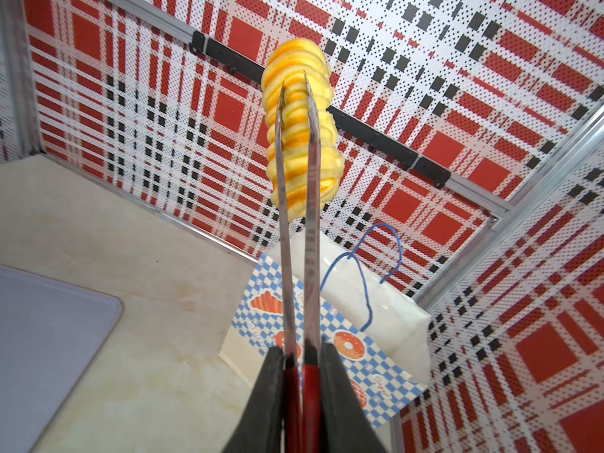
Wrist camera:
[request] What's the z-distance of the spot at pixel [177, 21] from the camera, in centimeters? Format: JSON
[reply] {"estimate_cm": 50.7}
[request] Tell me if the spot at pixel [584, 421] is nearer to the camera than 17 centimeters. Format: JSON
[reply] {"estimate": false}
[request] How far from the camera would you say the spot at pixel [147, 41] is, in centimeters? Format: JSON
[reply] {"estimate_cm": 56.1}
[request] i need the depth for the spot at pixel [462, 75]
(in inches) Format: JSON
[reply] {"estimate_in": 18.8}
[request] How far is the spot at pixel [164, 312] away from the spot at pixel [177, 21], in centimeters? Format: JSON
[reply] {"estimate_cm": 56.3}
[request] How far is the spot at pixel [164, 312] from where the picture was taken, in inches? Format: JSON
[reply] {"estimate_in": 21.4}
